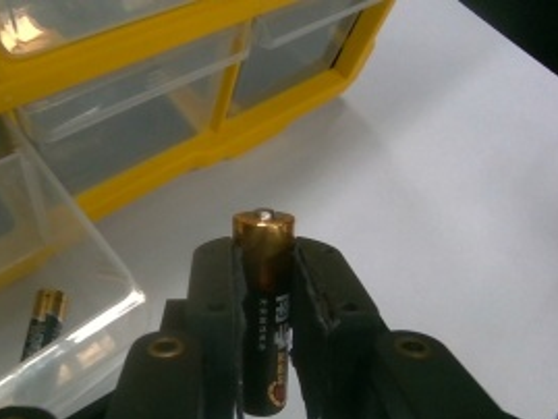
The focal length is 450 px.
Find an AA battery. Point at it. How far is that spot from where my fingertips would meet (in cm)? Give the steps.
Where the fingertips would meet: pixel (258, 279), depth ≈ 11.4 cm
AA battery: pixel (264, 239), depth ≈ 8.8 cm
Forward = object depth - fingertip depth = 8.8 - 11.4 = -2.6 cm
Right of the fingertips ≈ -0.1 cm
Down from the fingertips ≈ -0.9 cm
Distance = √(forward² + right² + down²) = √((-2.6)² + (-0.1)² + (-0.9)²) = 2.8 cm
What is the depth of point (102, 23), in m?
0.167
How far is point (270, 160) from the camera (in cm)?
31.6
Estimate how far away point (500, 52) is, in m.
0.441
